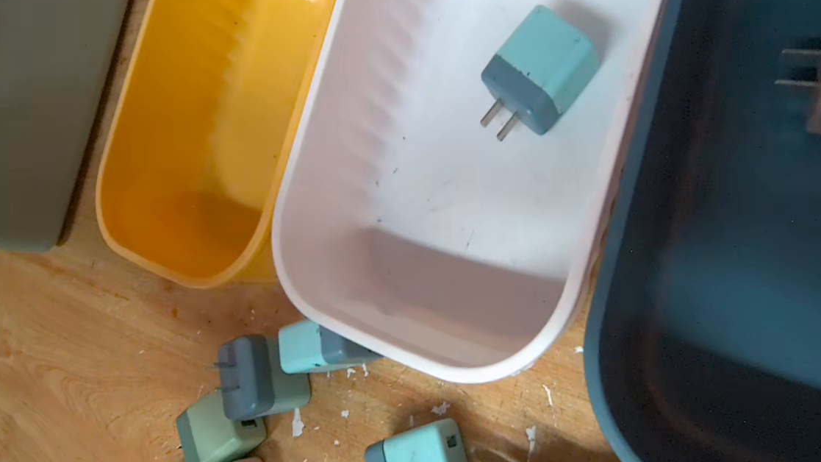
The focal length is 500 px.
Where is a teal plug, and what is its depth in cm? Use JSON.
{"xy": [540, 69], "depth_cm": 24.3}
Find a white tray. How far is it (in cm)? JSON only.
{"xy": [437, 229], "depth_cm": 28.7}
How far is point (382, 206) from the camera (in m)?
0.304
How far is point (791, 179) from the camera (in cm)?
21.5
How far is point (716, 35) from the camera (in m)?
0.231
